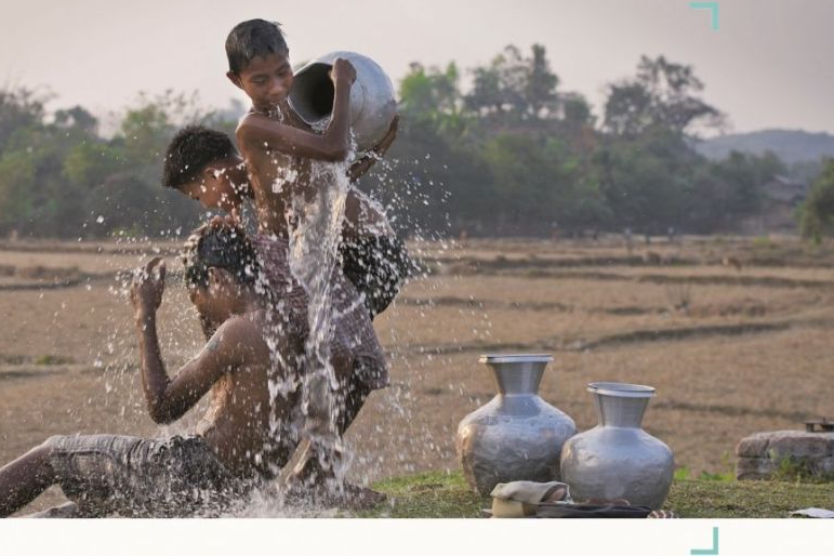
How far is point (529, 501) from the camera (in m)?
3.385
